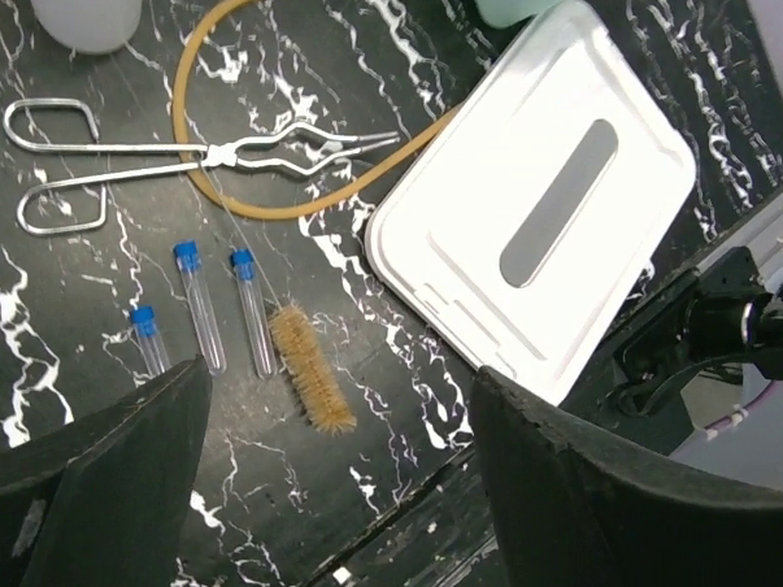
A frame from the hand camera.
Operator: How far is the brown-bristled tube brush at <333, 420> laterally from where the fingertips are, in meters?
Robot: Left by 0.005 m.
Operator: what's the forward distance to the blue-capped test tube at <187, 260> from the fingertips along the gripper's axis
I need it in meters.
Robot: Around 0.155 m.
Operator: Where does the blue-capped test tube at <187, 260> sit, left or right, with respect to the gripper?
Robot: Left.
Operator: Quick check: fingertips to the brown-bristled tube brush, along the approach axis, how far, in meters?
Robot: Around 0.093 m.
